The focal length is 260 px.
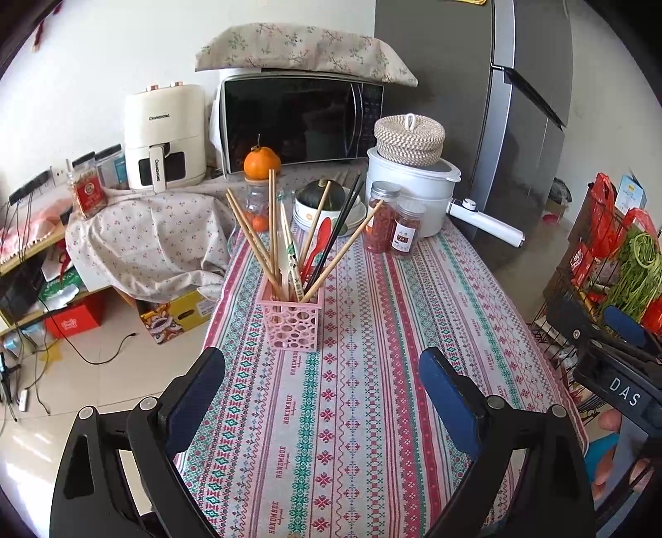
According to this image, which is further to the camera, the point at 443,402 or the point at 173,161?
the point at 173,161

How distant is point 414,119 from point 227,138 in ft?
1.43

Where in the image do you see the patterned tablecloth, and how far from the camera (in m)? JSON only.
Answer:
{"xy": [372, 393], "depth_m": 0.304}

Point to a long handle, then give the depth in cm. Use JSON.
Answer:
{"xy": [491, 226], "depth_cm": 49.7}

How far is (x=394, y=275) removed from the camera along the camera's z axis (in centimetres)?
49.4

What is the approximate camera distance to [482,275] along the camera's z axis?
0.51m

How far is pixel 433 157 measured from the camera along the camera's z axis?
46.7 cm

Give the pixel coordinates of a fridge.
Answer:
[509,103]

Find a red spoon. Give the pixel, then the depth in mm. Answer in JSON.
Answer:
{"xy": [318, 244], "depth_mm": 327}

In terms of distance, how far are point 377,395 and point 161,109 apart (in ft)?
2.38

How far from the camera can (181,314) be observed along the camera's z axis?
67.1 cm

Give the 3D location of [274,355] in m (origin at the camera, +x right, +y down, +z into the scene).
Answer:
(-0.069, 0.107, 0.344)

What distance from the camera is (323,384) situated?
0.31 meters

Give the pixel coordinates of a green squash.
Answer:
(322,202)

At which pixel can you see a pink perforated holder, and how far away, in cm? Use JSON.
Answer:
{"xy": [291, 322], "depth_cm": 31.3}

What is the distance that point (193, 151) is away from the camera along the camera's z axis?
0.54 meters

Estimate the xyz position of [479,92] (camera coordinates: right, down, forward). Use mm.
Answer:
(440, -525, 466)

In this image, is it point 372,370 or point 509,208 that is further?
point 509,208

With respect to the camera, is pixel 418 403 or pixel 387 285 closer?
pixel 418 403

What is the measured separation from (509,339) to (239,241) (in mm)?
593

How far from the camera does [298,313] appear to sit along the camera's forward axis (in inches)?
12.07

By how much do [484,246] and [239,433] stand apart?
89.6cm

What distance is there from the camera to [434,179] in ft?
1.56
